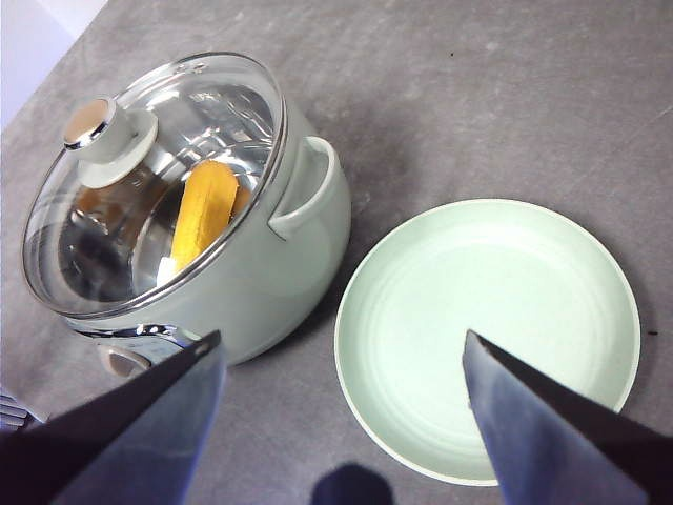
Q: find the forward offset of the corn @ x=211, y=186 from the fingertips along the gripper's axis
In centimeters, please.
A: 28.6 centimetres
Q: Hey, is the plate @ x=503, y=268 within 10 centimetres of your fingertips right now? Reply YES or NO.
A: NO
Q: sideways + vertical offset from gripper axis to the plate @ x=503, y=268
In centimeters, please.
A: Right by 11.9 centimetres, then down by 6.9 centimetres
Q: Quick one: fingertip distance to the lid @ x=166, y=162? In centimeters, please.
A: 40.1 centimetres
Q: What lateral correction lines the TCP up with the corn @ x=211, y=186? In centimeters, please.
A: Left by 11.4 centimetres
